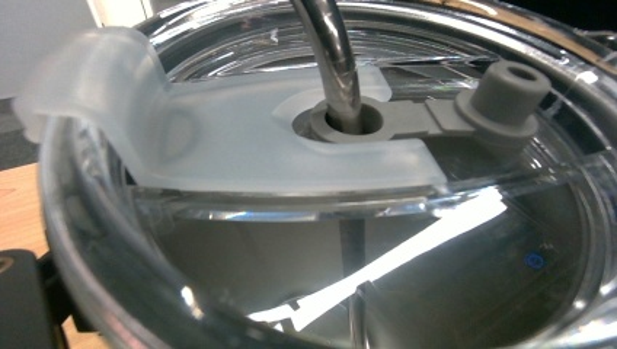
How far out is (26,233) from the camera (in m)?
0.310

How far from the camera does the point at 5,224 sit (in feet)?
1.036

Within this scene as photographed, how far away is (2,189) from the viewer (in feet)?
1.136

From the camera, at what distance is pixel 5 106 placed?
1.445 m

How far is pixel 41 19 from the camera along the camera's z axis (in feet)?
4.344

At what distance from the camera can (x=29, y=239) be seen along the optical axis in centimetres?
30.6

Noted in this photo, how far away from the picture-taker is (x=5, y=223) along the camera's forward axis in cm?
31.7

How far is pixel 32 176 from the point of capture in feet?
1.189
